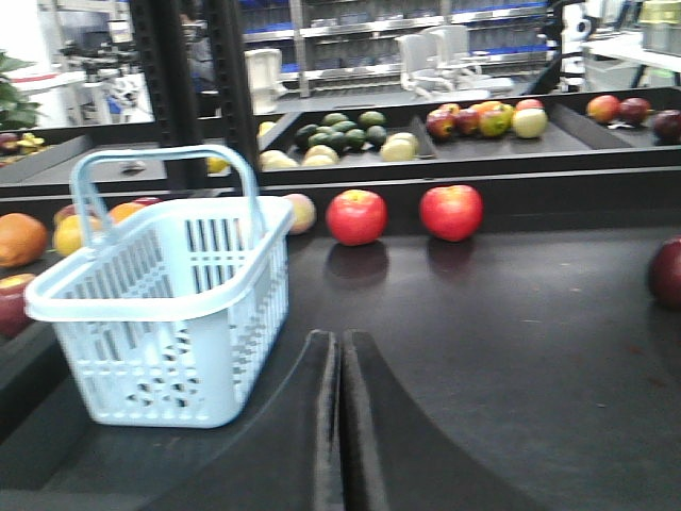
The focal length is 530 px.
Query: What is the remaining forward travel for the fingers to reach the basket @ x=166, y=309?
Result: The basket @ x=166, y=309: 27.2 centimeters.
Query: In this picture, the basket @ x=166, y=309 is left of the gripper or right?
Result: Should be left.
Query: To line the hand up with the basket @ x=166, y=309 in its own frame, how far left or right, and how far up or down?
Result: Move 13.3 centimeters to the left and 13.2 centimeters down.
